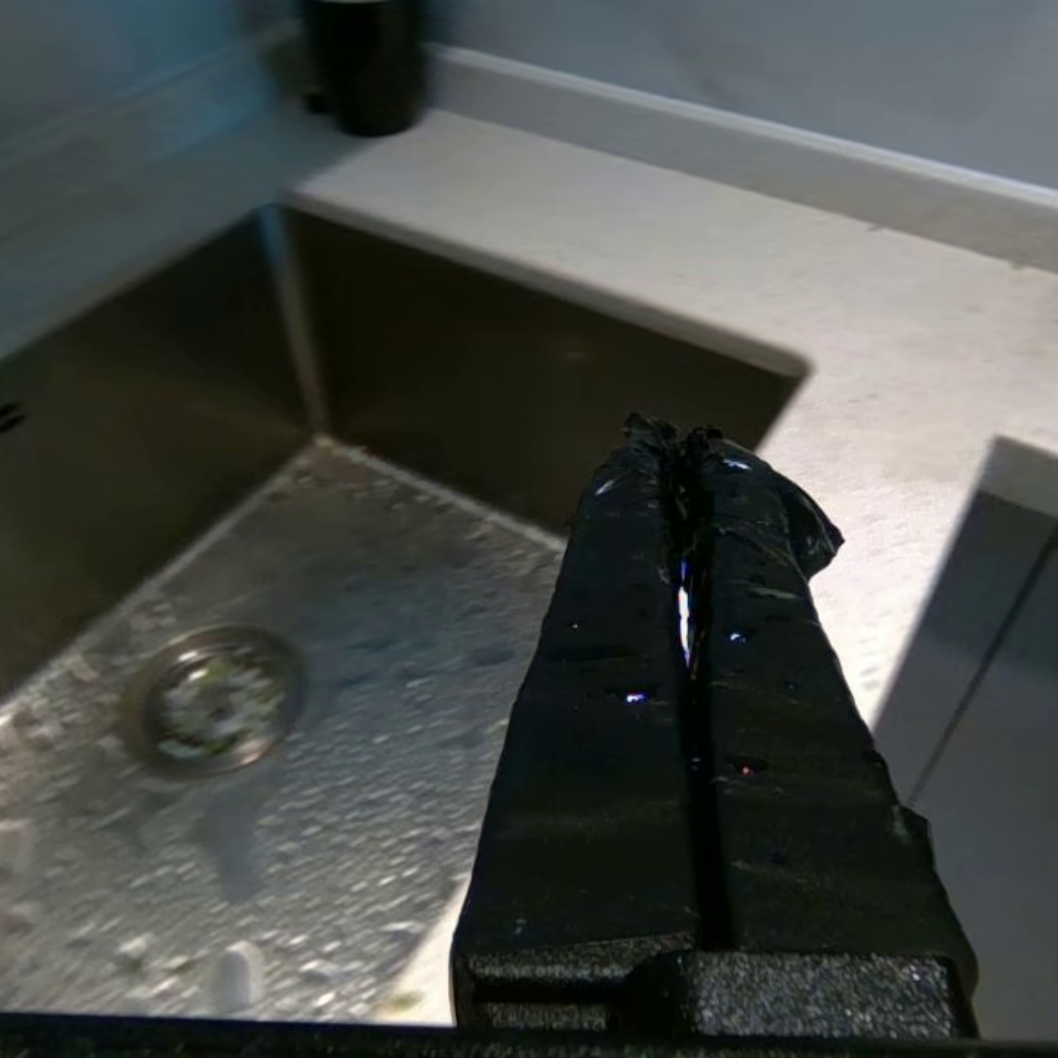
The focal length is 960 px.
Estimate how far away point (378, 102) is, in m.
0.683
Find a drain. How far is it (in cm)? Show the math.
Location: (215, 695)
Endpoints: (127, 709), (301, 693)
Size in the image = √((301 - 127)² + (709 - 693)²) = 175 px
Physical size ≈ 11.0 cm
Distance = focal length × physical size / size in the image = 960 × 11.0 / 175 = 60.3 cm
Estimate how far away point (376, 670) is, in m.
0.630
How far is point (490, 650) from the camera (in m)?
0.641
